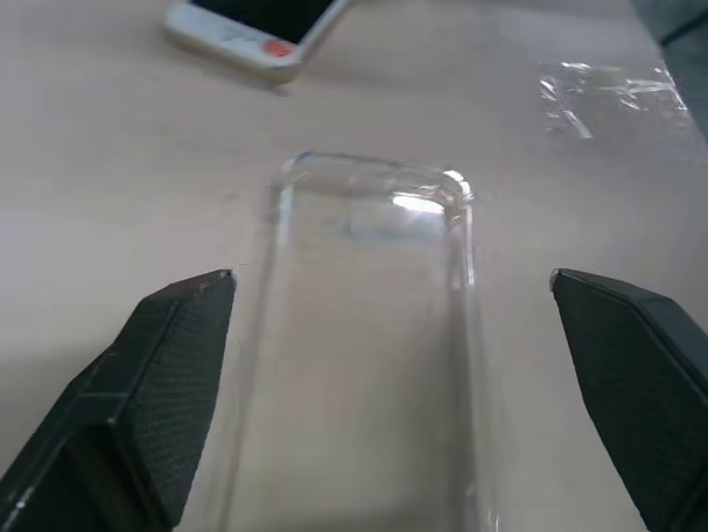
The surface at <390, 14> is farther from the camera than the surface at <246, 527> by 10.2 cm.
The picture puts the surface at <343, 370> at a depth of 11.4 cm.
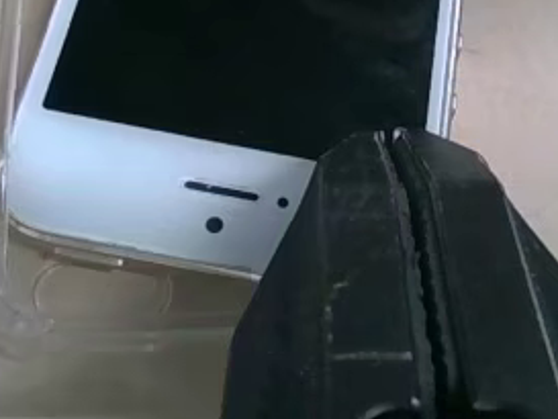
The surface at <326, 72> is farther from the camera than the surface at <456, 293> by 4.5 cm.
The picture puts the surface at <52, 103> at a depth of 10.4 cm.
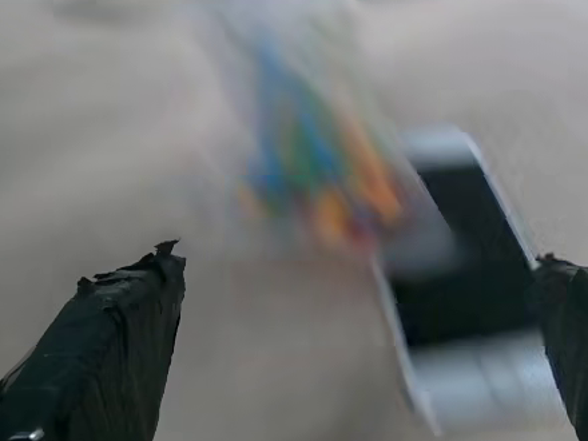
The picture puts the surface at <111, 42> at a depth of 29.5 cm.
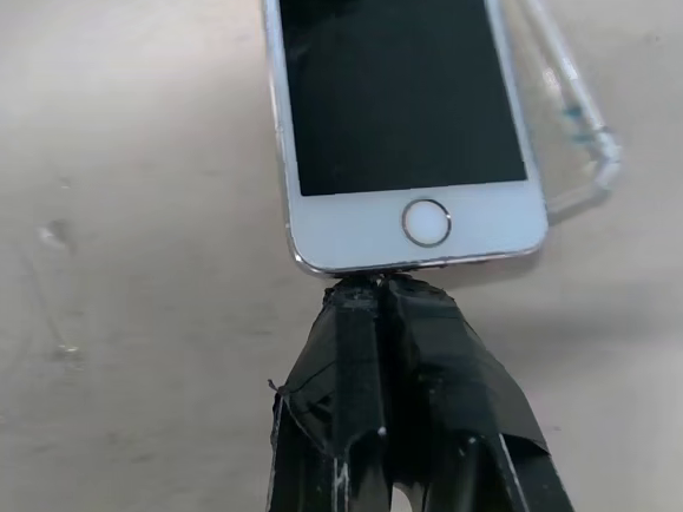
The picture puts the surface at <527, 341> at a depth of 10.8 cm.
